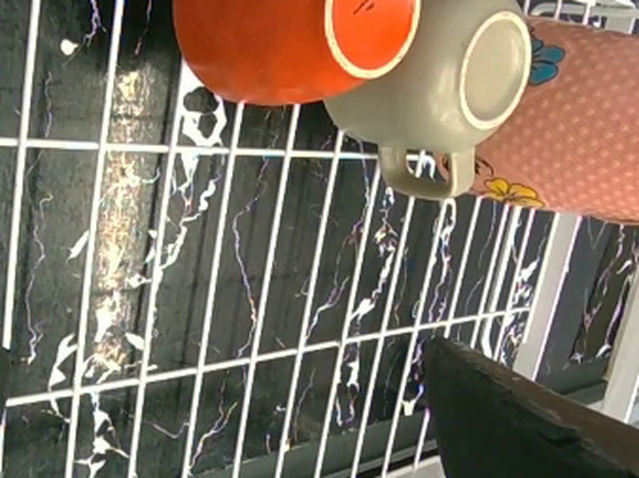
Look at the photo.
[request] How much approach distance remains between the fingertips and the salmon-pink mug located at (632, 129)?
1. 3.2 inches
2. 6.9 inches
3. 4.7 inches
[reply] 3
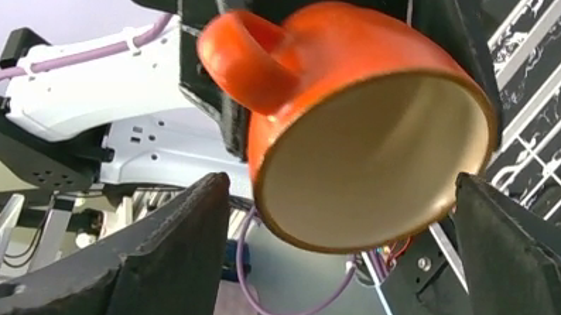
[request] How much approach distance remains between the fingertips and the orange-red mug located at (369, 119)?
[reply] 0.6 inches
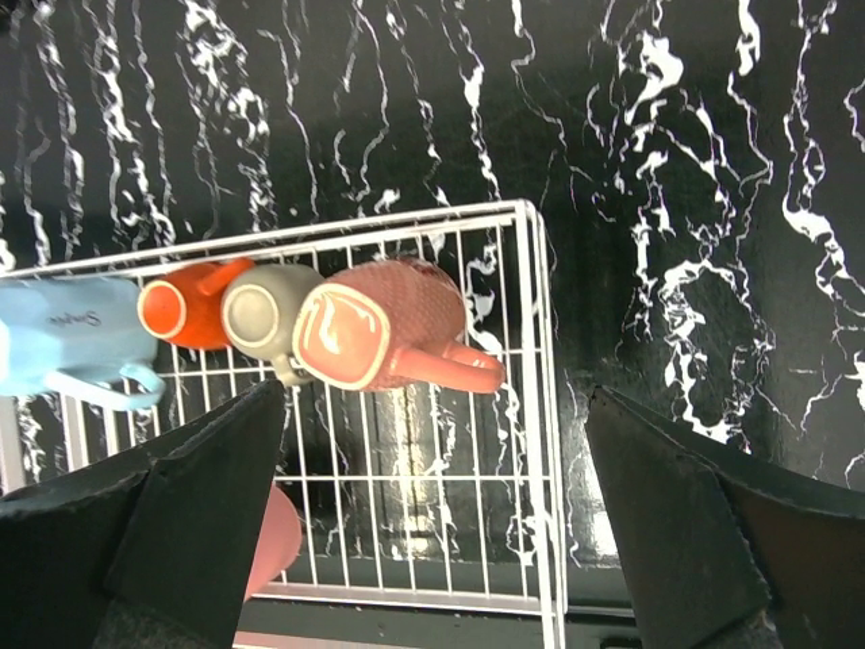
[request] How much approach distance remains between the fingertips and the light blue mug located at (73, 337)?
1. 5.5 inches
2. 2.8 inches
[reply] 1
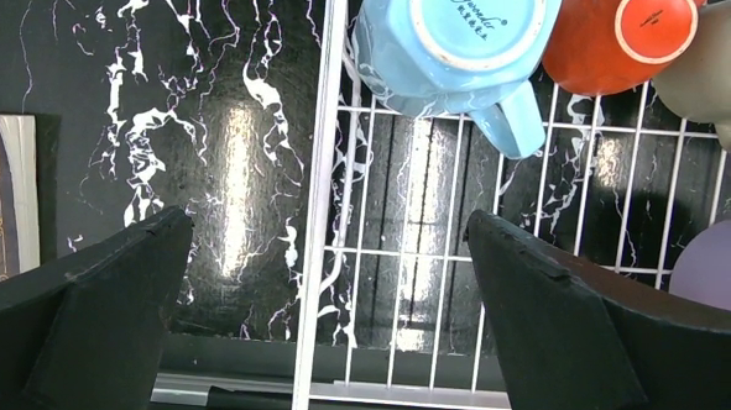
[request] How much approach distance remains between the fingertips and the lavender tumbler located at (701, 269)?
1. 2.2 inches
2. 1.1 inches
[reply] 1
